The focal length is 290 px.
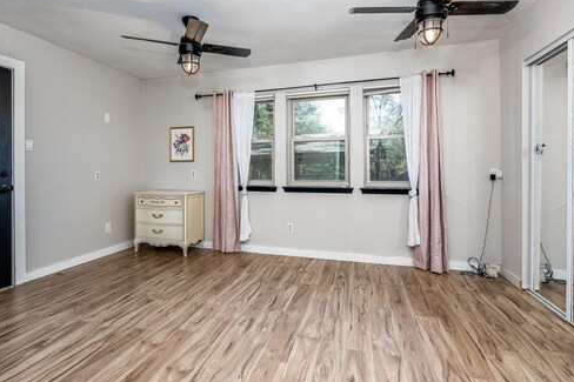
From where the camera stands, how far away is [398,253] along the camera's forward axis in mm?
3671

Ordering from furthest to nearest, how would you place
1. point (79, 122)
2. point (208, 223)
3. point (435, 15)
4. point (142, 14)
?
point (208, 223) > point (79, 122) > point (142, 14) > point (435, 15)

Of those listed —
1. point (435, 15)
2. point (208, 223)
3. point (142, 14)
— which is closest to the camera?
point (435, 15)

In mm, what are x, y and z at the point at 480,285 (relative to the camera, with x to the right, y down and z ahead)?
(1837, 887, 3122)

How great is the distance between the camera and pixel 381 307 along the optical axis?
8.49ft

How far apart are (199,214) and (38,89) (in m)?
2.34

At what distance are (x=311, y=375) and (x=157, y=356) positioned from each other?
0.93 m

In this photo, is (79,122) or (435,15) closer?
(435,15)

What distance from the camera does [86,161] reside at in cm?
343

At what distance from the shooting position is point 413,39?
3205 mm

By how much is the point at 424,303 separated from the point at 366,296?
45cm

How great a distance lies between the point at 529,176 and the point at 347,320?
7.03 feet

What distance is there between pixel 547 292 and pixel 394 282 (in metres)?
1.18

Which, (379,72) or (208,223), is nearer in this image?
(379,72)

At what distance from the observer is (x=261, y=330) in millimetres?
2154

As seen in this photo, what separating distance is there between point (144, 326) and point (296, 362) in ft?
3.73

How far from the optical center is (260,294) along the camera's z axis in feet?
9.03

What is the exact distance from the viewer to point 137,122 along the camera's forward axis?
13.9ft

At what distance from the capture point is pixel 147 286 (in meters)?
2.83

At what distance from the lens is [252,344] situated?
6.51ft

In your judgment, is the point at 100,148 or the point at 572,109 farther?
the point at 100,148

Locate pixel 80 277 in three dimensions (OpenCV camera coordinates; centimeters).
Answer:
(-218, 91, 297)

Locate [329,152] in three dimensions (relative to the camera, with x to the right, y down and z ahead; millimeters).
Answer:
(532, -521, 3873)
